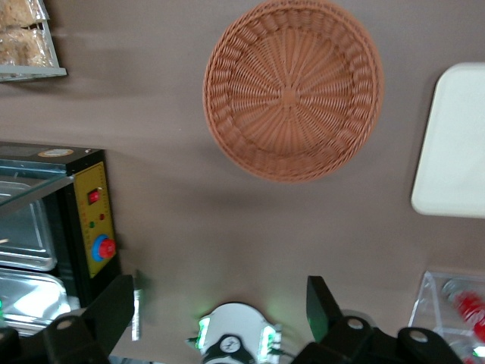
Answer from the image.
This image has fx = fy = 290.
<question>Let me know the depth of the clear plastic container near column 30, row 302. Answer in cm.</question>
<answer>Somewhere near 64.7 centimeters.</answer>
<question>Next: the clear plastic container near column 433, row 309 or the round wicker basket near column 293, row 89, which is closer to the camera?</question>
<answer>The closer one is the round wicker basket.</answer>
